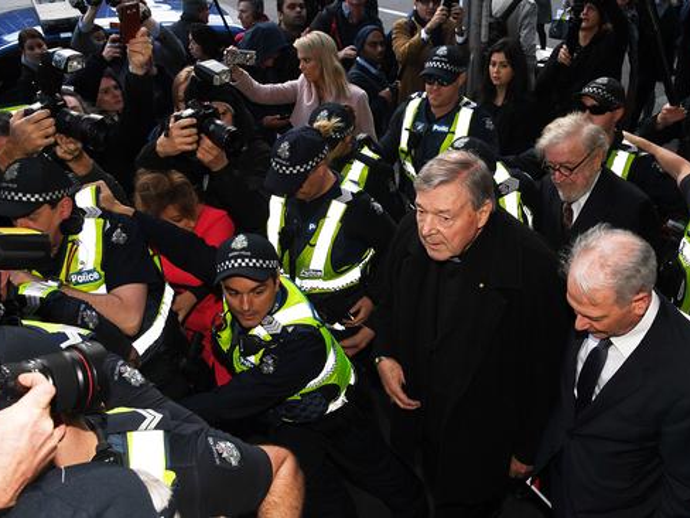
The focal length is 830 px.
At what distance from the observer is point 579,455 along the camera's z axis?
117 inches

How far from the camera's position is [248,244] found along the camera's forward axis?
3.30 meters

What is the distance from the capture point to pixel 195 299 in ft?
14.0

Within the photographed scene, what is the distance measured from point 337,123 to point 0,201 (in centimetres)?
193

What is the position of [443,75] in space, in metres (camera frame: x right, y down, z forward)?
(0.62, -1.15, 5.17)

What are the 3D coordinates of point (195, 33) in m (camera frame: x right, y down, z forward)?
(-1.17, -1.78, 6.55)

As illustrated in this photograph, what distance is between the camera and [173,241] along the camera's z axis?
384 cm

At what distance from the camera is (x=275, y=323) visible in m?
3.27

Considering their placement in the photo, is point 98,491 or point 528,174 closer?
point 98,491

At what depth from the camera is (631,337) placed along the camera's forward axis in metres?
2.79

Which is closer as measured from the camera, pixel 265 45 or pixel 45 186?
pixel 45 186

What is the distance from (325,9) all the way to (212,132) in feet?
15.1

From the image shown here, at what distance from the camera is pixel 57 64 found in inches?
189

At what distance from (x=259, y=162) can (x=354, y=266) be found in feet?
4.36

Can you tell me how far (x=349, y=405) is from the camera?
349cm

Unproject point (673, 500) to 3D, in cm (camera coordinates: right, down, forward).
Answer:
(111, 81, 274)

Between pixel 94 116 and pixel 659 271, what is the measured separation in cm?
304

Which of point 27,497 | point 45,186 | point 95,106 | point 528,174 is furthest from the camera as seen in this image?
point 95,106

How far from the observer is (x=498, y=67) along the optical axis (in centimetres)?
593

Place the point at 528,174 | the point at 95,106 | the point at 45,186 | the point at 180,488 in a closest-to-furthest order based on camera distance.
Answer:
the point at 180,488
the point at 45,186
the point at 528,174
the point at 95,106

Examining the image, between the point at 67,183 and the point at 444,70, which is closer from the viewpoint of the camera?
the point at 67,183

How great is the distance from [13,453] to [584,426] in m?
1.97

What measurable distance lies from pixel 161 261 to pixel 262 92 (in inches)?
100
